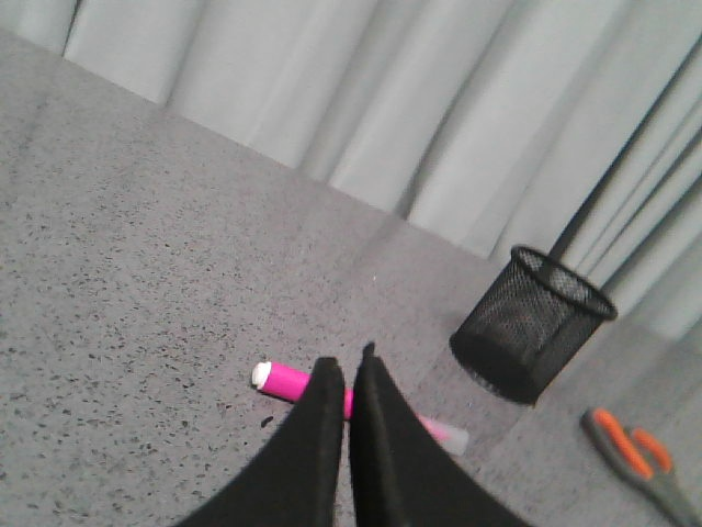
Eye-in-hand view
How far away does the spot at pixel (472, 89) sit from the point where this was shot, in centimetres? Answer in a sentence.
The depth is 63.3 centimeters.
Which of the spot at pixel (399, 361) and the spot at pixel (672, 62) is at the front, depth-wise? Tell me briefly.
The spot at pixel (399, 361), by the look of it.
what is distance of the spot at pixel (598, 38) to the camera
(in centimetres) Answer in a sentence.
I'd estimate 58.5 centimeters.
How much distance separates the camera from the spot at pixel (27, 113), in centimetres? Tell me briefly.
About 41.5 centimeters.
Work out how far the spot at pixel (52, 148) is from the camera's viewpoint. (in centimetres) Answer in a sentence.
That's 39.0 centimeters.
Measure how far the spot at pixel (399, 361) and the spot at pixel (472, 89) are from each other. (in centimetres) Tell me briefly.
~37.7 centimeters
Tell me the distance between the camera and the spot at pixel (430, 403). (in centimetres) Tell me briefly.
35.9 centimeters from the camera.
distance from the spot at pixel (598, 38) to the spot at pixel (52, 148), in centimetres? Answer in a sentence.
The distance is about 53.8 centimeters.
